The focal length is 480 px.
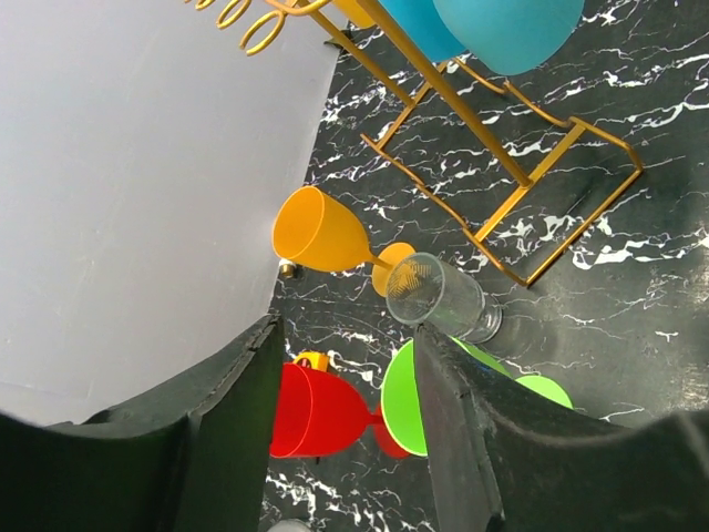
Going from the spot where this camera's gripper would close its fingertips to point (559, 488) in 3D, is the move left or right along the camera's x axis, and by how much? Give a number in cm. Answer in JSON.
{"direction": "right", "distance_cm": 2.5}

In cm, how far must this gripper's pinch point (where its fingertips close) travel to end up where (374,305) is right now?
47.8

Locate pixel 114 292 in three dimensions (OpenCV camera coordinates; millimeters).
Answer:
(-322, 35, 640)

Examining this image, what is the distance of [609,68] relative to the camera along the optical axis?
0.499 metres

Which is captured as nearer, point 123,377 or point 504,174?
point 504,174

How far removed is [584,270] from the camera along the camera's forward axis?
44.8 cm

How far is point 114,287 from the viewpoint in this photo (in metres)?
0.640

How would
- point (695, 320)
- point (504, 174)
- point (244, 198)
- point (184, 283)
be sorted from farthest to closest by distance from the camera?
point (244, 198)
point (184, 283)
point (504, 174)
point (695, 320)

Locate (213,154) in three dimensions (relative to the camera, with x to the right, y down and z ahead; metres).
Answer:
(-0.218, -0.172, 0.739)

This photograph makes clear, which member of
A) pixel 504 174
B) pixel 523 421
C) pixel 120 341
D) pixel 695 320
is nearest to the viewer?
pixel 523 421

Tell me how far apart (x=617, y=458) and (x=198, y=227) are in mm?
730

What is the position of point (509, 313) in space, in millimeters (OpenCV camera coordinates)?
(158, 48, 488)

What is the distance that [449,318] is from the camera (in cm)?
43.0

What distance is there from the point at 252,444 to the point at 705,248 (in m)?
0.419

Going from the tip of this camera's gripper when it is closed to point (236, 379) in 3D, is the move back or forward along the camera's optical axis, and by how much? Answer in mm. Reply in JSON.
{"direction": "back", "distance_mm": 55}

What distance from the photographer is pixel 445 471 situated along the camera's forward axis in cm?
10.0

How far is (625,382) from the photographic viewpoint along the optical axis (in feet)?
1.293

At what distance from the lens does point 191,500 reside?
67mm

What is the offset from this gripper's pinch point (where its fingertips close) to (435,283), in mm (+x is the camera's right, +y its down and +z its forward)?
(84, -2, 328)

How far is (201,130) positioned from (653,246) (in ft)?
2.013

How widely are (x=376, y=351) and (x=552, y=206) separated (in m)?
0.265

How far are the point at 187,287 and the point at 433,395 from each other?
0.652m

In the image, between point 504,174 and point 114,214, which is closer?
point 504,174

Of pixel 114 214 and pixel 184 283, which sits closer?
pixel 114 214

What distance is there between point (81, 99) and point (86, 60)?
5.3 cm

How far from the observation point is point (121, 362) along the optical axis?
25.26 inches

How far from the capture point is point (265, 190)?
2.634 feet
